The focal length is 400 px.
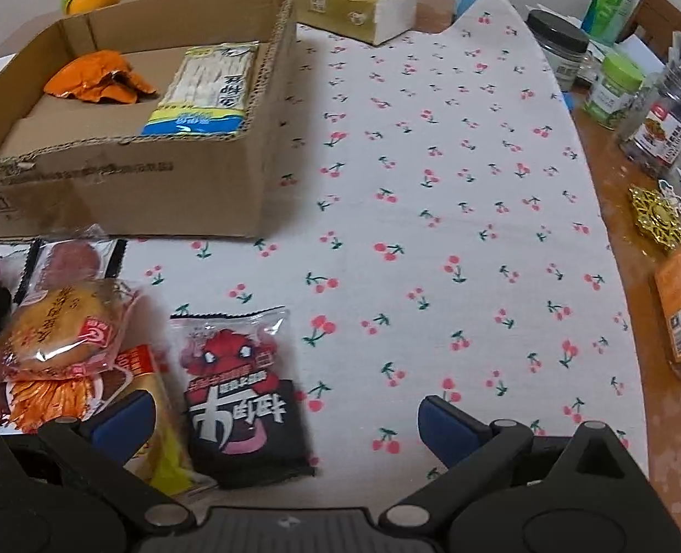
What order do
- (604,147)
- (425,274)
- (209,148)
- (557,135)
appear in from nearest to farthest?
1. (209,148)
2. (425,274)
3. (557,135)
4. (604,147)

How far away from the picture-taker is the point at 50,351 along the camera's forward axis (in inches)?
5.98

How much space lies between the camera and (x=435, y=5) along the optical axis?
481 mm

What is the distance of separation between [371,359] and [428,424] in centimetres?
8.3

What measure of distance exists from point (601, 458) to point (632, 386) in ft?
0.635

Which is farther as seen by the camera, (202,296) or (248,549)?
(202,296)

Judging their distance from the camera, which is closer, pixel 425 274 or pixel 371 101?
pixel 425 274

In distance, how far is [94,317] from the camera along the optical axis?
6.58 inches

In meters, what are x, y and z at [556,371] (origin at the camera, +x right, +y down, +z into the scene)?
(0.128, 0.053, 0.212)

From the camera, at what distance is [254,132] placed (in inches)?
7.38

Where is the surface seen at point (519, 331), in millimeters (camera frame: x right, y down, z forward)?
(106, 30, 223)

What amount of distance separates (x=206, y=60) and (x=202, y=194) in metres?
0.186

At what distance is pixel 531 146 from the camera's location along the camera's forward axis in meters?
0.318

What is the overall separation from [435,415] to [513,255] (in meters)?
0.165

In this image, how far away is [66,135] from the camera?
0.262 metres

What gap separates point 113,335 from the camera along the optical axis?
0.538 feet

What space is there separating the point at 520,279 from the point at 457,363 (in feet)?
0.248

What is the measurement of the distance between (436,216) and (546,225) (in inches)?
3.43

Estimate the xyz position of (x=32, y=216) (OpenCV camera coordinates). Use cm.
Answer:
(-19.0, -4.2, 20.1)

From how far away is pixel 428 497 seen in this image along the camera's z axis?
0.061 metres

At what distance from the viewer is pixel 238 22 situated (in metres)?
0.334

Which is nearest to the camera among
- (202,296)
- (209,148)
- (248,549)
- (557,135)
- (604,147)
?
(248,549)

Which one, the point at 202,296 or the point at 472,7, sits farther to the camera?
the point at 472,7
